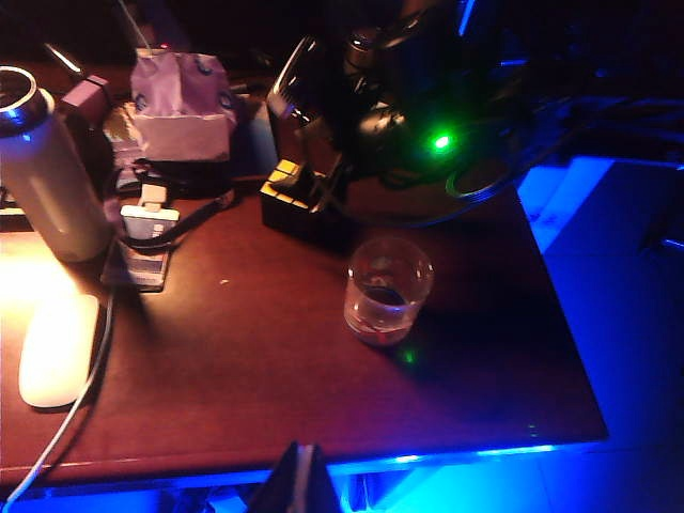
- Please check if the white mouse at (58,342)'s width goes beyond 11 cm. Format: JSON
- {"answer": false}
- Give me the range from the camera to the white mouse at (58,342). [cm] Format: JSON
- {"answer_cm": 45.7}
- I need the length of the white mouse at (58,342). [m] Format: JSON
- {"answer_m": 0.108}
